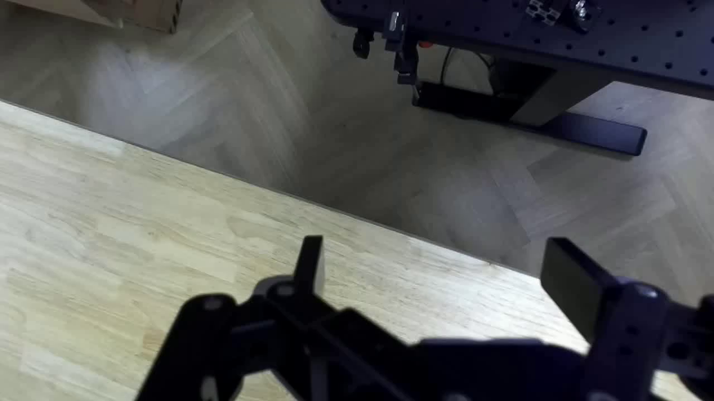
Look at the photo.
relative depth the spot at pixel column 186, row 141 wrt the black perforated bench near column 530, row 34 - 92cm
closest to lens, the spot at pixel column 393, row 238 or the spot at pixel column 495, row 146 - the spot at pixel column 393, row 238
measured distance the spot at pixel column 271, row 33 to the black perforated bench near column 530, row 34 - 105cm
